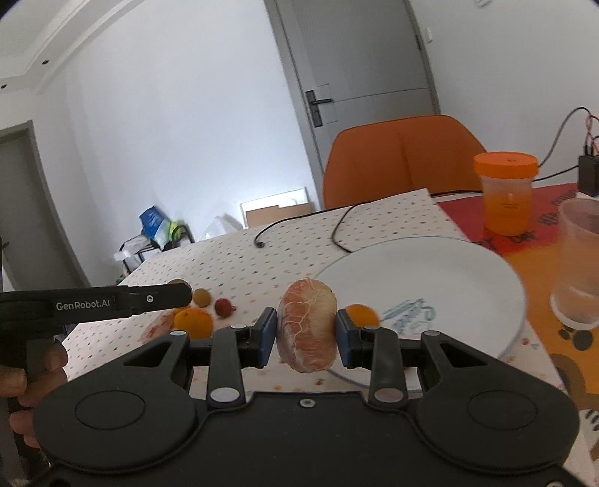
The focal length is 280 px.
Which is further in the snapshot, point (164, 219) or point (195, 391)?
point (164, 219)

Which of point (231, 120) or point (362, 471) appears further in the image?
point (231, 120)

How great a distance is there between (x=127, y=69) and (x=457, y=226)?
7.454ft

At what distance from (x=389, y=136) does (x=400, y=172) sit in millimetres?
105

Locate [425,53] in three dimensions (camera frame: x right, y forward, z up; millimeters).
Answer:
(694, 1250, 1146)

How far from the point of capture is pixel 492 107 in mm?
835

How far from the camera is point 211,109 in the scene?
1556 mm

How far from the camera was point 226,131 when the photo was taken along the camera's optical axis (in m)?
1.616

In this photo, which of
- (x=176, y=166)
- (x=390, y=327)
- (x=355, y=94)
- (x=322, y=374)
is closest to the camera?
(x=322, y=374)

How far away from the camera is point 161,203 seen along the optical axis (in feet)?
6.138

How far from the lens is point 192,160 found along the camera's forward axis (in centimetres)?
171.3

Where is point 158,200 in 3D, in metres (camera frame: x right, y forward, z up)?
(-1.121, 1.863, 0.352)

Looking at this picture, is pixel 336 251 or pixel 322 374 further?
pixel 336 251

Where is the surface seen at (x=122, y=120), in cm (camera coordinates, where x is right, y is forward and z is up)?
(-139.5, 159.8, 96.1)

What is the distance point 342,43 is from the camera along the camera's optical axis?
1303 mm

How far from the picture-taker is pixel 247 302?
33.9cm

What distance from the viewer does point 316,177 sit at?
1680 mm

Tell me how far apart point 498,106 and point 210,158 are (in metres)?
1.653

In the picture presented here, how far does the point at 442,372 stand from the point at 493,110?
119.6 cm

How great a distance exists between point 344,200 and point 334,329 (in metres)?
0.582

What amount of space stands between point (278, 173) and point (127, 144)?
3.999 ft

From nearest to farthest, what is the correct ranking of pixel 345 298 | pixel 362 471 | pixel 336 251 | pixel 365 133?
pixel 362 471 < pixel 345 298 < pixel 336 251 < pixel 365 133

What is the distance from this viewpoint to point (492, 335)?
0.549 feet
